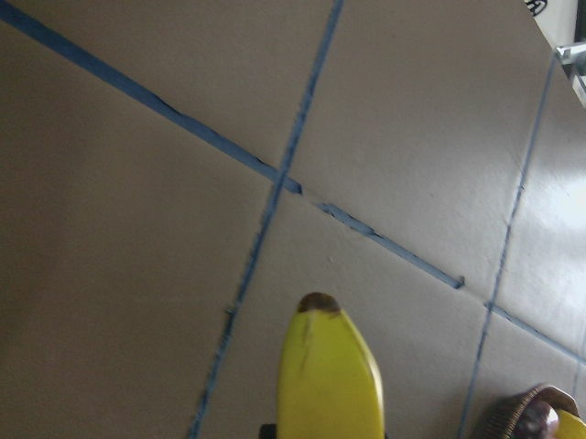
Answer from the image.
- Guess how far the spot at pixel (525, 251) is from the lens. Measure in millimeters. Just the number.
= 642
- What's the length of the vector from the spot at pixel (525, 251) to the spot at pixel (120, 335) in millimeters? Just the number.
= 589
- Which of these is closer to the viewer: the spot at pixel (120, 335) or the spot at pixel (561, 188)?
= spot at pixel (120, 335)
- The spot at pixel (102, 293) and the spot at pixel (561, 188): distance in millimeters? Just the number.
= 730
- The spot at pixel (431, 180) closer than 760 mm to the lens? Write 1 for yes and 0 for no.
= 1
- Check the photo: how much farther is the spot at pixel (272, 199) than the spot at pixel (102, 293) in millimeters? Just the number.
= 76
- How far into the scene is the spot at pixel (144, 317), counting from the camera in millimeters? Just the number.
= 288
